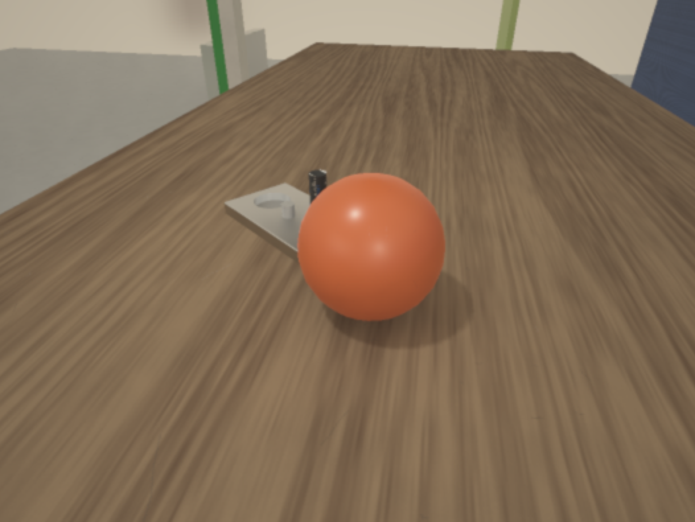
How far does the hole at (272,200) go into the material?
6 mm

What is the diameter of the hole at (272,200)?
25 mm

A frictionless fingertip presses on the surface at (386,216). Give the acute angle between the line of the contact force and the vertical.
37°

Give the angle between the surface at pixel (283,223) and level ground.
2°

